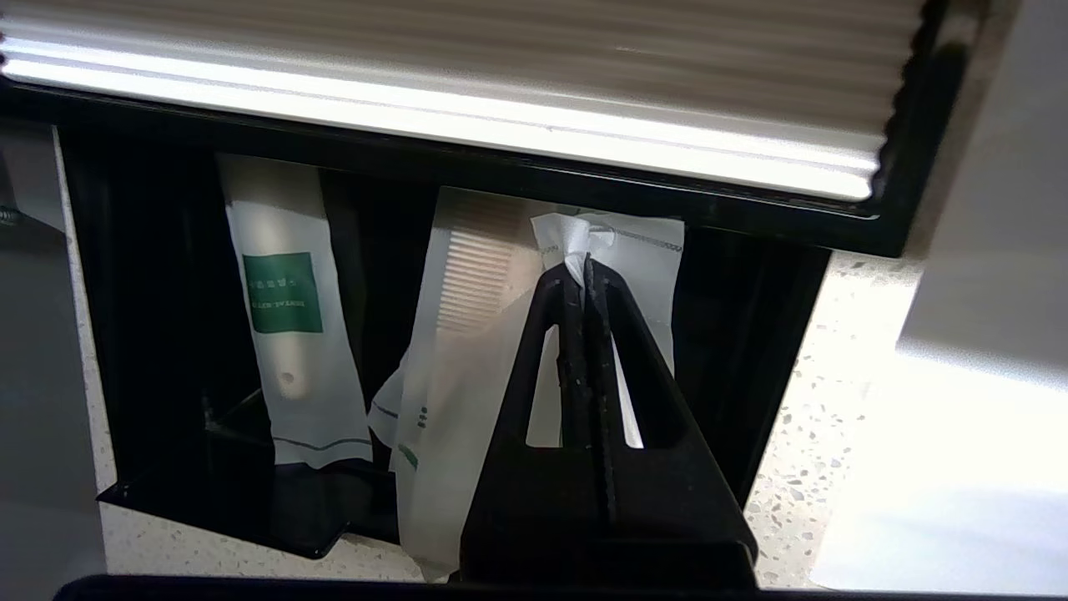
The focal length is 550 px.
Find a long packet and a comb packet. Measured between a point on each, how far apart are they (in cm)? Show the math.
Long packet: pixel (289, 335), depth ≈ 18.3 cm
Comb packet: pixel (466, 335), depth ≈ 16.4 cm
Difference across the image ≈ 6.2 cm
Depth difference = 18.3 − 16.4 = 1.9 cm
Total distance = √(difference across the image² + depth difference²) = √(6.2² + 1.9²) = 6.5 cm
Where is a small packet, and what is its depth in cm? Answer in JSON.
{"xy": [622, 249], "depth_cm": 13.9}
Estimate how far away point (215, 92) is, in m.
0.129
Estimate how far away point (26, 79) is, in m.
0.133
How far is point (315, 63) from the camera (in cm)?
12.5
